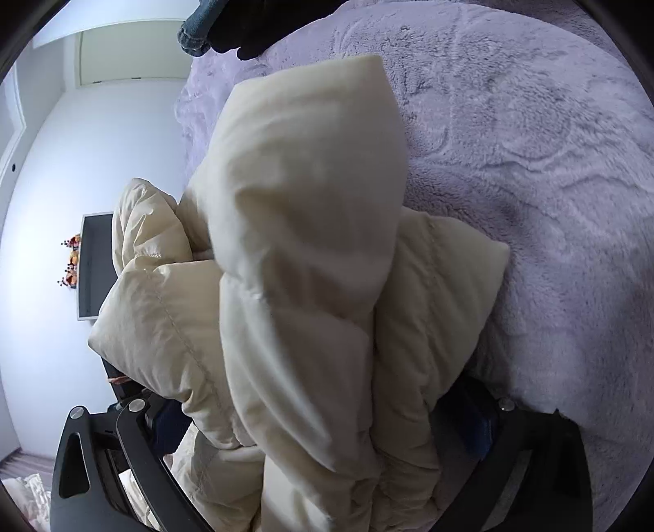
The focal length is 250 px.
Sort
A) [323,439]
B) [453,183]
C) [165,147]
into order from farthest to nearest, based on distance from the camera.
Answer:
1. [165,147]
2. [453,183]
3. [323,439]

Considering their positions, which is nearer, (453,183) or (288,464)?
(288,464)

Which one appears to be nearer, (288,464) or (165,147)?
(288,464)

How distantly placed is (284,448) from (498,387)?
0.081 meters

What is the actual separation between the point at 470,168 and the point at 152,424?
13.9 centimetres

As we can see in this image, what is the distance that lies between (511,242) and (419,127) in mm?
55

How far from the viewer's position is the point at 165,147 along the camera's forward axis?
5.757 ft

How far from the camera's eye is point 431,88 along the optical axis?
6.5 centimetres

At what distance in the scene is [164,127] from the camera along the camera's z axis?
177.0 centimetres

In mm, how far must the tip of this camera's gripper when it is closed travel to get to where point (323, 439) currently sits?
77

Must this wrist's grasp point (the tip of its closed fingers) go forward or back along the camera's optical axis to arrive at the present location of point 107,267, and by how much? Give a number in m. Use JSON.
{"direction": "forward", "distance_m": 1.149}

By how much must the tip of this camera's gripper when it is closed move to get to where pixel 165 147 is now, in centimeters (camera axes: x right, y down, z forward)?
(-142.7, -124.1, 162.6)

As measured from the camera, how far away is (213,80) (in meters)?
0.451

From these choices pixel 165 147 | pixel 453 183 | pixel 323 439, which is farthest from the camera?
pixel 165 147

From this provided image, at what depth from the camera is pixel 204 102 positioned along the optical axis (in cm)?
51.2

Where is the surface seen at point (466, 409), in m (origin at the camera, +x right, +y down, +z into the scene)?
(0.054, 0.048, 0.073)

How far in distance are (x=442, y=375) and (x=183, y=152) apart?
1.131 m

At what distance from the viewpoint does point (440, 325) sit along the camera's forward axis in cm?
6.4

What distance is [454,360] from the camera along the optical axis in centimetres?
6.5

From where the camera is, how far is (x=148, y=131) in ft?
5.481

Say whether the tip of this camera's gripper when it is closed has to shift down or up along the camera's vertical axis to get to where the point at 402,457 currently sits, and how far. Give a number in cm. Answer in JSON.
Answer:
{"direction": "down", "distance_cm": 2.6}

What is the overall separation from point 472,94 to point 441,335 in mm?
78

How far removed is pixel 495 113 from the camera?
51 millimetres

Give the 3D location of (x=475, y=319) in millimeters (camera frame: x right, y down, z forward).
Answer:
(45, 12, 63)

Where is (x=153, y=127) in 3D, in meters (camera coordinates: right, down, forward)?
(-1.622, -1.467, 1.705)
